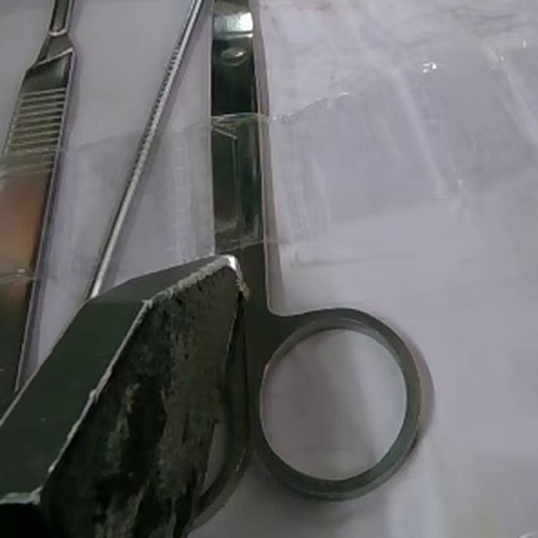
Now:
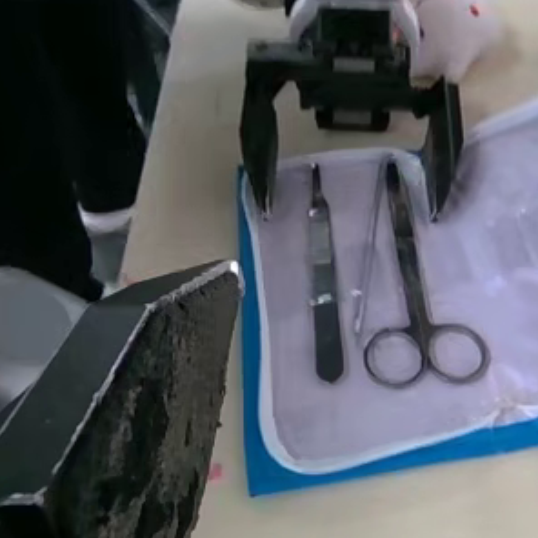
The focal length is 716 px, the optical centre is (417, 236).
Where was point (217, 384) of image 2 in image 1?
on the gripper
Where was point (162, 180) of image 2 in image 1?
out of view
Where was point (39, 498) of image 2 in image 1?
on the gripper
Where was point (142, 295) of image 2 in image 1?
on the gripper
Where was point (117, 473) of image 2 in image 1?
on the gripper
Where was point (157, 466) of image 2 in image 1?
on the gripper
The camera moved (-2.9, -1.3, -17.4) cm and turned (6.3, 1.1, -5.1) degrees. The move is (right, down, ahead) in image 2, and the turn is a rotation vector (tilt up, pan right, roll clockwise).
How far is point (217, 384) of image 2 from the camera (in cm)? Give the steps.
In image 1: it moves with the camera, so can't triangulate
Depth: about 9.0 cm
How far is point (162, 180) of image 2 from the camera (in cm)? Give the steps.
In image 1: out of view, so can't triangulate
Depth: about 34.1 cm
